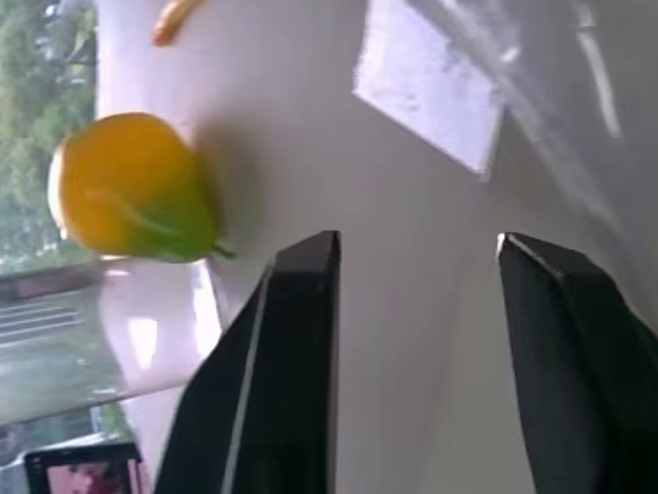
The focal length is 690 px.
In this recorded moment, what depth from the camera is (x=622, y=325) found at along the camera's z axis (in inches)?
2.86

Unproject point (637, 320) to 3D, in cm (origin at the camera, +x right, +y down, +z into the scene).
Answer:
(3.4, 0.8, 7.4)

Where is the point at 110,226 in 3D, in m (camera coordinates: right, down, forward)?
(-0.089, -0.009, 0.286)

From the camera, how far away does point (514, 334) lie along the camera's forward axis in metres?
0.10

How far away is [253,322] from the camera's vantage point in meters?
0.08

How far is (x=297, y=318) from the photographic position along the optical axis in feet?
0.24

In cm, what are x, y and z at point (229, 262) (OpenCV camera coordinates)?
(-4.0, 0.6, 28.3)

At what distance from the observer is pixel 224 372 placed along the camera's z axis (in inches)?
2.86

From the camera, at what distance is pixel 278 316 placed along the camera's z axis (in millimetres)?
74

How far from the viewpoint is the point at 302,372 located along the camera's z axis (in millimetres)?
68

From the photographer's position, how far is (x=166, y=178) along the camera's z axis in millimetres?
286

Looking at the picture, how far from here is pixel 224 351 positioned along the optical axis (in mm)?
75
